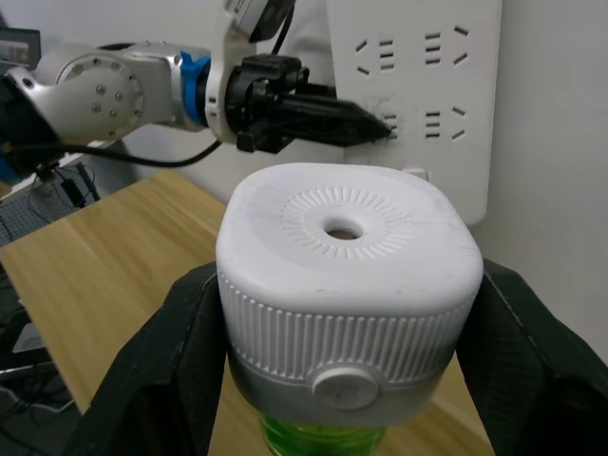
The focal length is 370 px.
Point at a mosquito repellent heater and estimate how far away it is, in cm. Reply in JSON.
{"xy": [347, 285], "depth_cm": 6.5}
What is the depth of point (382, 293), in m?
0.065
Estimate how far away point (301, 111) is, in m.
0.234
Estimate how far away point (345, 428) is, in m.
0.085
